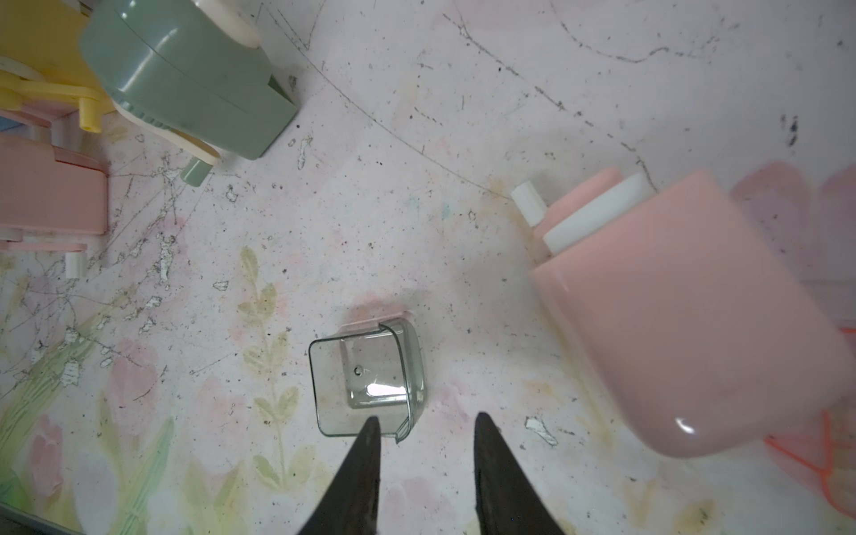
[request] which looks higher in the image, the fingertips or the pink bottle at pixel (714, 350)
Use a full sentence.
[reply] In the image, the pink bottle at pixel (714, 350) appears higher than the fingertips.
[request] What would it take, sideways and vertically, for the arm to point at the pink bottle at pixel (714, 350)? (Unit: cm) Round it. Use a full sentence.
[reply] The alignment correction needed for the pink bottle at pixel (714, 350) in the gripper's frame is 7 centimetres right and 3 centimetres up.
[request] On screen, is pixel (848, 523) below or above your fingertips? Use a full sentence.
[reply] In the shot, pixel (848, 523) is below the fingertips.
